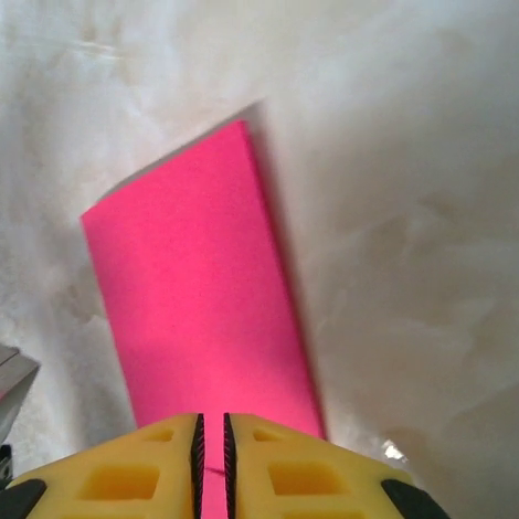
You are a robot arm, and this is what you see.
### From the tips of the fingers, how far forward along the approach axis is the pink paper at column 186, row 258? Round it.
Roughly 0.05 m.

